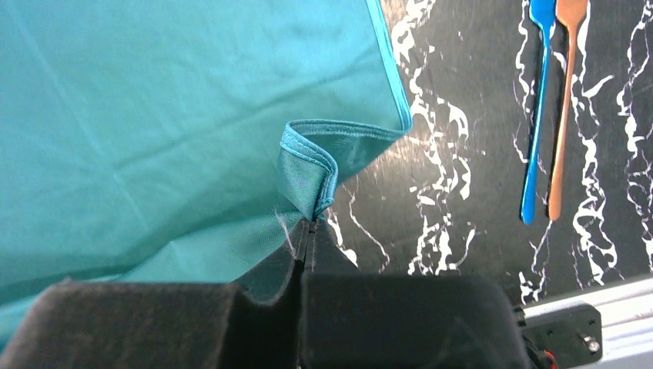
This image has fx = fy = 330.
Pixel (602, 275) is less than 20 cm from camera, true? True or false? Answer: false
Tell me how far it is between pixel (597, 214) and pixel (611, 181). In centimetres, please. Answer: Estimated: 3.2 cm.
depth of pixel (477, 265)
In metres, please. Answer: The depth is 0.305 m.
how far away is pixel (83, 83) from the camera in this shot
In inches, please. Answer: Approximately 9.7 in.
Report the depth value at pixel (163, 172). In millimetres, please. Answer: It's 269 mm away.
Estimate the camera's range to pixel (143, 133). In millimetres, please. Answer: The depth is 258 mm.
